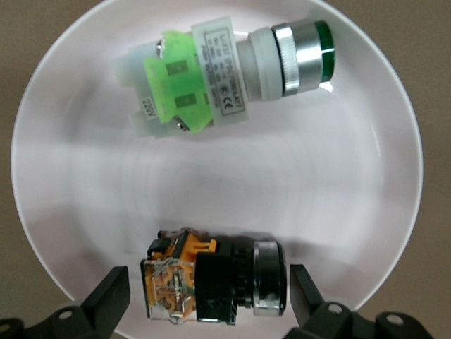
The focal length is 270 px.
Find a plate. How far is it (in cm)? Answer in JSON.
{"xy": [320, 173], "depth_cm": 13.6}
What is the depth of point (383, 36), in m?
0.119
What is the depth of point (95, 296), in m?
0.117
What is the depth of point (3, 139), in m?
0.136
